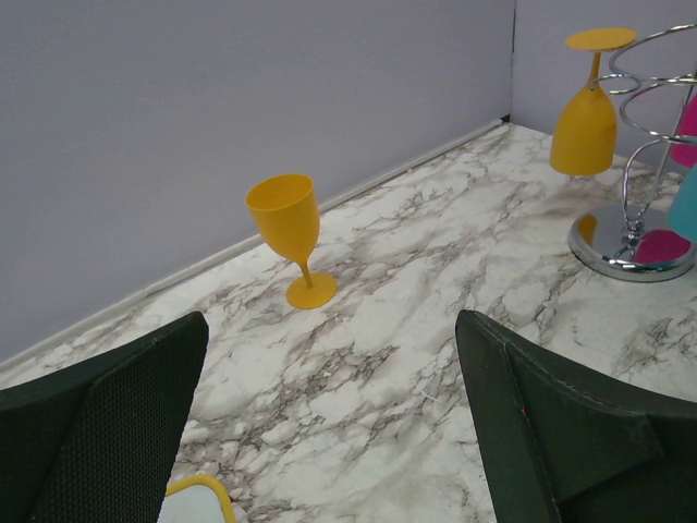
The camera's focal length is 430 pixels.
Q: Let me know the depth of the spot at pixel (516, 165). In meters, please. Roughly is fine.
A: 0.78 meters
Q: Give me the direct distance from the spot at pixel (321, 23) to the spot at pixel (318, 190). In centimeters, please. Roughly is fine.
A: 27 centimeters
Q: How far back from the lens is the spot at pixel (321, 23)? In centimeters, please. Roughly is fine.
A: 65 centimeters
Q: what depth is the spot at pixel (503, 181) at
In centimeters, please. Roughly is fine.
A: 75 centimeters
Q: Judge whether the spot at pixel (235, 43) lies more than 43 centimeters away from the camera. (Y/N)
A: Y
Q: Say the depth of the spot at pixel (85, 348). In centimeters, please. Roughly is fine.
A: 61 centimeters
